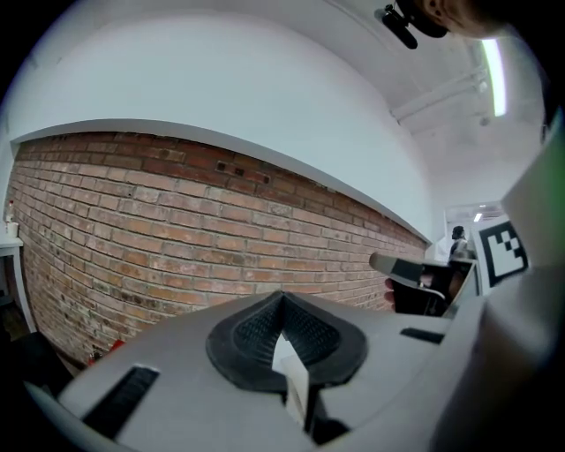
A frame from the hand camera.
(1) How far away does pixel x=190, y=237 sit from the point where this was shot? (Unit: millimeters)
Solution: 439 mm.
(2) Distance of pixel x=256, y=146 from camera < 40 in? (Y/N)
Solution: Y.
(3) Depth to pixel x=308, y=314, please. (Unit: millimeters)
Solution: 74 mm.
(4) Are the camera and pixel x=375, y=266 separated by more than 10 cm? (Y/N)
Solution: Y.
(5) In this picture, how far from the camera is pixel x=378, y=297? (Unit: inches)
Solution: 37.0 in.
